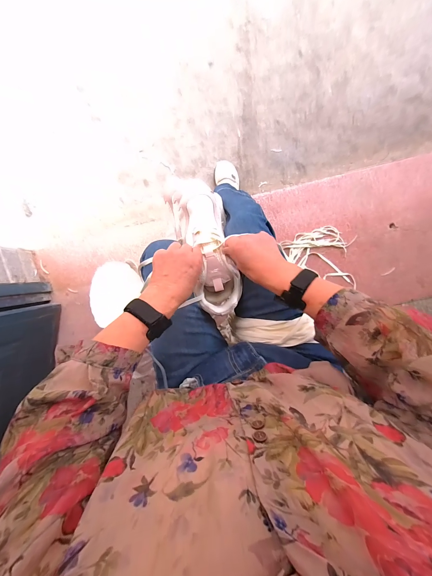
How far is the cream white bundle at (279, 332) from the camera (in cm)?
44.2
